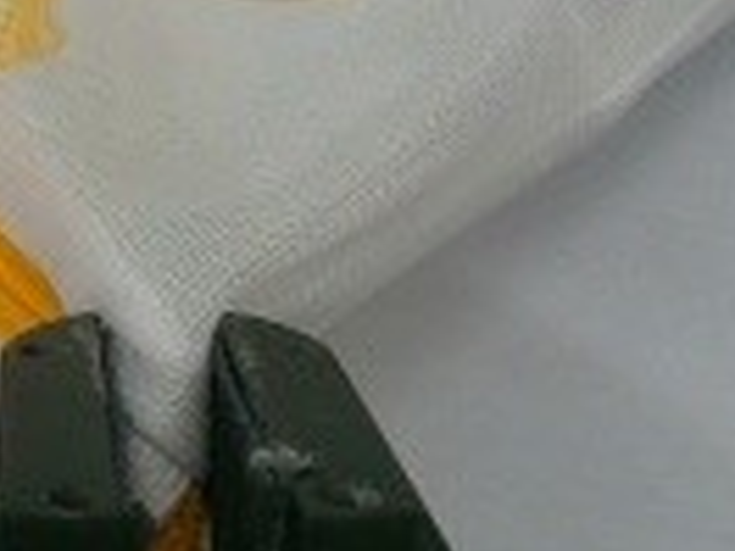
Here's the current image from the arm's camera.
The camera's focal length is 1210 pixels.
how far apart the surface at x=264, y=358 and the surface at x=348, y=264
Answer in a sentence. They're about 34 millimetres apart.
what depth is the surface at x=242, y=392 at
Tell me briefly. Depth: 91 millimetres.
Straight-line distance, the surface at x=609, y=69 to the surface at x=236, y=498? Tell me briefly. approx 87 millimetres
Who's farther from the camera here, the surface at x=91, y=147 or the surface at x=609, y=69? Answer in a sentence. The farther one is the surface at x=609, y=69.
